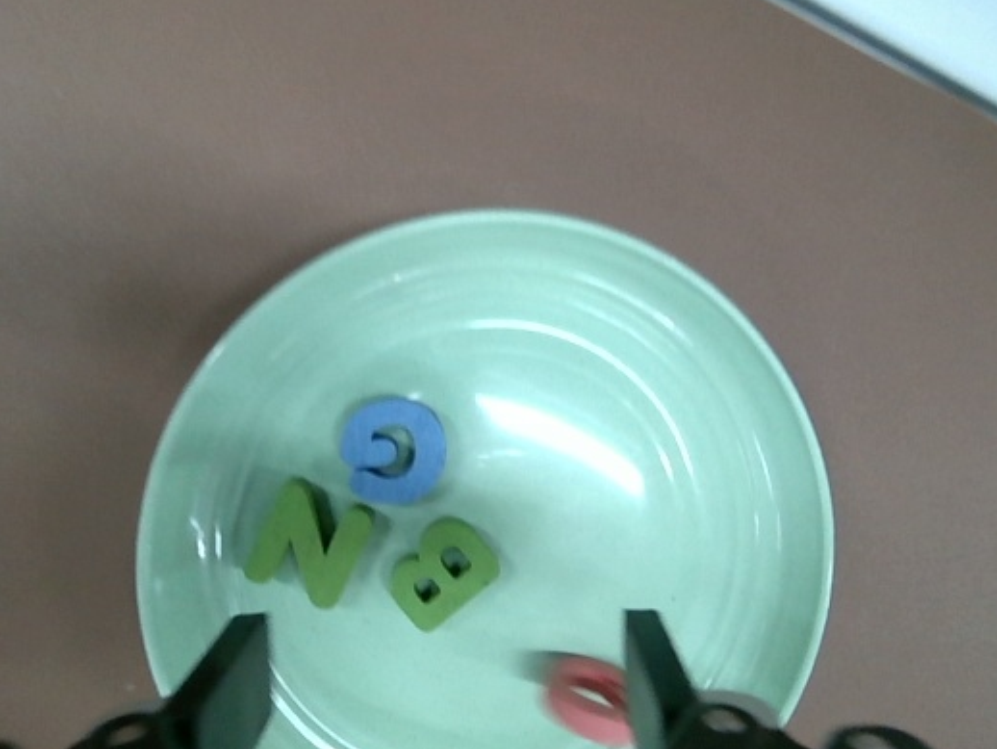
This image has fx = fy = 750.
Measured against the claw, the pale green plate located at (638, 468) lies right.
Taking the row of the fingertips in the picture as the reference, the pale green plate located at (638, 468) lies above it.
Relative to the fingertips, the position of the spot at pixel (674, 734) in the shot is lower.
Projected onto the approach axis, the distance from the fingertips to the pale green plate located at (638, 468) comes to 65 mm.
